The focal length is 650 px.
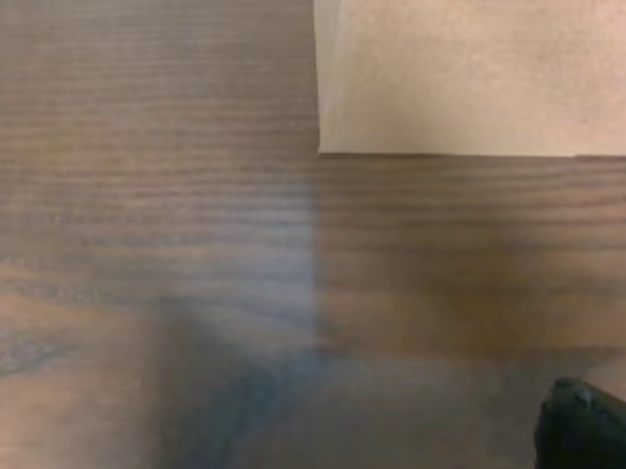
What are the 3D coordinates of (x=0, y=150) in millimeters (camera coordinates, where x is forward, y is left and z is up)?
(214, 110, 30)

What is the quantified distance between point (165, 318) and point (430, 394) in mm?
79

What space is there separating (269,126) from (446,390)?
0.104 m

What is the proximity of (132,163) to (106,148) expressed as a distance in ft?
0.039

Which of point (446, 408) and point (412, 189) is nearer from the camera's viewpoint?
point (446, 408)

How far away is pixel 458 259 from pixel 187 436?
0.319 ft

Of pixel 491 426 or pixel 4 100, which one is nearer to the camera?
pixel 491 426

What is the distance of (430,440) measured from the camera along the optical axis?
18.4cm

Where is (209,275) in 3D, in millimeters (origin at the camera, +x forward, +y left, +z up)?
(200, 33, -13)

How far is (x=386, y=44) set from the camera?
0.570 feet

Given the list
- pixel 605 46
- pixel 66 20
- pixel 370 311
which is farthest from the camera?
pixel 66 20

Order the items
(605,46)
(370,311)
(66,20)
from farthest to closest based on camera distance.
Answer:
(66,20)
(370,311)
(605,46)

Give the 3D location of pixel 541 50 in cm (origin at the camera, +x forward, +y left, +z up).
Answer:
(17.8, -6.0, 4.9)

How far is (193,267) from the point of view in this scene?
20.1 centimetres

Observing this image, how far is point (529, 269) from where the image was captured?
0.209 m

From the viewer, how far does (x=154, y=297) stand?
19.5cm

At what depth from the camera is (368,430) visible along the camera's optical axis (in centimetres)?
18.4

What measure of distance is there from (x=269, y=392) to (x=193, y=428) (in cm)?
2.3

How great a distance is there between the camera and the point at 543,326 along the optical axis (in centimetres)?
20.1

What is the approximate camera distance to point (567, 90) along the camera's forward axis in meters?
0.195

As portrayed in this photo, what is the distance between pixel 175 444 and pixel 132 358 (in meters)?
0.028

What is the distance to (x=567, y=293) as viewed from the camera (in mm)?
207
